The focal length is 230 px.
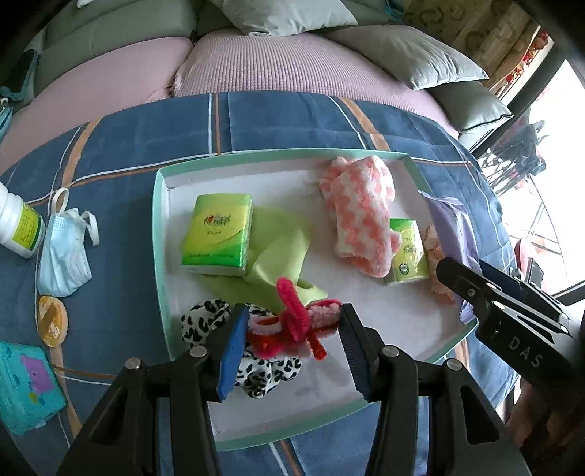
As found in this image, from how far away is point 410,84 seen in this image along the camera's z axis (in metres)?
0.369

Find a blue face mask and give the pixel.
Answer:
[64,256]

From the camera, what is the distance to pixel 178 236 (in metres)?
0.176

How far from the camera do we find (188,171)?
17.9cm

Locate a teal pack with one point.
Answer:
[27,385]

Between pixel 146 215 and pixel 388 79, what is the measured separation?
0.604m

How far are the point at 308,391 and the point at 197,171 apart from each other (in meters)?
0.212

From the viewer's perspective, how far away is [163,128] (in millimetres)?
216

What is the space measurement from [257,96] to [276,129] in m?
0.090

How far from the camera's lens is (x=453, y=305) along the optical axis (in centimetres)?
20.4

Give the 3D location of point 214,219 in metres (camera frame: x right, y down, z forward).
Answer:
(-0.056, -0.024, 0.158)

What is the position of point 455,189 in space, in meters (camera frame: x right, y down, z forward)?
(0.262, -0.099, 0.277)

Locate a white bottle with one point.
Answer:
(18, 223)

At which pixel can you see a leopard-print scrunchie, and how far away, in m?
[263, 370], 0.124 m

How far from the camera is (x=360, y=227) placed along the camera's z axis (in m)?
0.156

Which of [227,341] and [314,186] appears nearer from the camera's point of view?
[227,341]

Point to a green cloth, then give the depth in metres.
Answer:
(282, 249), 0.163 metres

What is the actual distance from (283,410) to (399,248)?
0.165 meters

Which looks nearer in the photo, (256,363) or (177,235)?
(256,363)

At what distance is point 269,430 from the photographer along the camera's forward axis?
13.5cm

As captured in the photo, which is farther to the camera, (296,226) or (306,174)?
(306,174)

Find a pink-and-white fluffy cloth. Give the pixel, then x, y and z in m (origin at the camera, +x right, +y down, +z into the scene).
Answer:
(362, 216), at (0.052, -0.025, 0.156)

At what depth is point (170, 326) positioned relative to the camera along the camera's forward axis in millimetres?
133
